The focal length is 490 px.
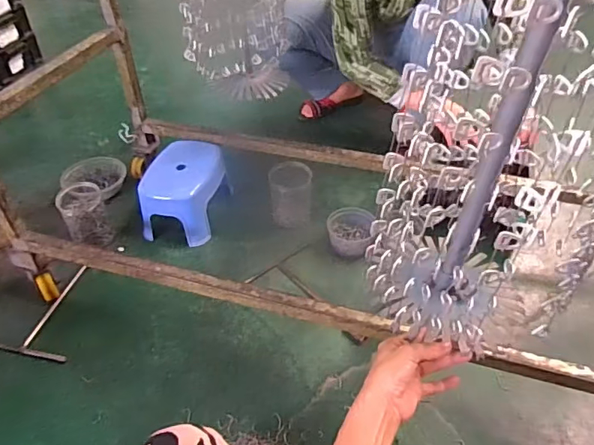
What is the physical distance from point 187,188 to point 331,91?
66.3 cm

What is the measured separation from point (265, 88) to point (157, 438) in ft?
2.84

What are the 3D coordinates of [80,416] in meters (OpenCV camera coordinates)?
(-0.382, 0.342, 0.865)

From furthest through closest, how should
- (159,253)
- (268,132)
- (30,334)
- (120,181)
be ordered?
(268,132), (120,181), (159,253), (30,334)

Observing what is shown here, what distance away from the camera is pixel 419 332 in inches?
22.63

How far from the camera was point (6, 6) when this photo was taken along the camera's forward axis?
1.92 meters

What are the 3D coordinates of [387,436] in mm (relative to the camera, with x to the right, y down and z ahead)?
(91, 214, 490)

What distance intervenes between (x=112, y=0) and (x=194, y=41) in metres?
0.24

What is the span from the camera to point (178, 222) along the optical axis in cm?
119.8

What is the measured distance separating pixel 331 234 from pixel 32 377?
679mm

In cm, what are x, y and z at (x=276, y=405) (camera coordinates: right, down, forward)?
(-3.7, 33.1, 88.4)

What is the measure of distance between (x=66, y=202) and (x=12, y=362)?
411 millimetres

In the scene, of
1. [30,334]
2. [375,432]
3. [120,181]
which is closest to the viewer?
[375,432]

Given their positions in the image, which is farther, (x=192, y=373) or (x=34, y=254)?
(x=34, y=254)

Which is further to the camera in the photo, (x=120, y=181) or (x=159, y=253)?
(x=120, y=181)

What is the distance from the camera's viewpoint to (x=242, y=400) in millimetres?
898

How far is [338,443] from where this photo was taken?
478mm

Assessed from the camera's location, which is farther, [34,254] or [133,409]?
[34,254]

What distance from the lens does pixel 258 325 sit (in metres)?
1.01

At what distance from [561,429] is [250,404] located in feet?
1.79

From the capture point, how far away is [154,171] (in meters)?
1.21

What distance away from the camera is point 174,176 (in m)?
1.21

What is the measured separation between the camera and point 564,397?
895 mm
